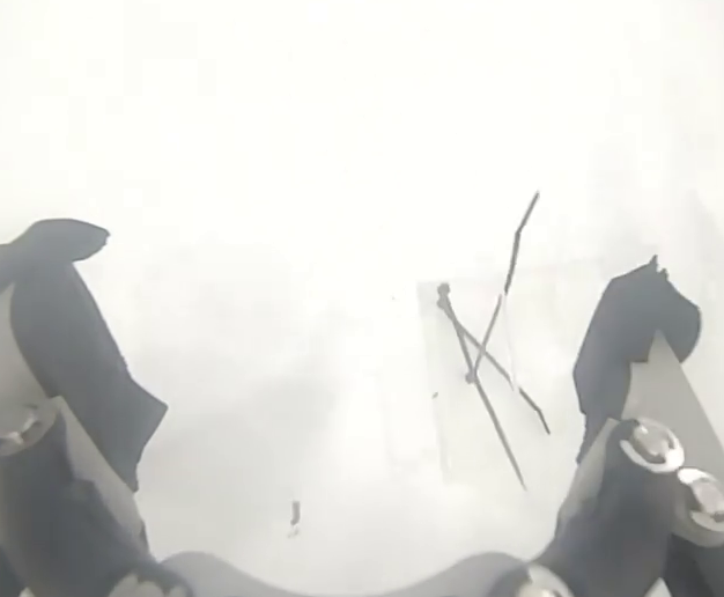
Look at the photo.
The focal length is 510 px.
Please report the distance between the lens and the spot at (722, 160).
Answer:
39.7 cm
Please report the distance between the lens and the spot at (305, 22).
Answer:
20.2 cm
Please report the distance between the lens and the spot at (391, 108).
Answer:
22.5 cm
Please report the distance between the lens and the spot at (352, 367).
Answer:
21.1 cm
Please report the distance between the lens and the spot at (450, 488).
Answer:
23.9 cm
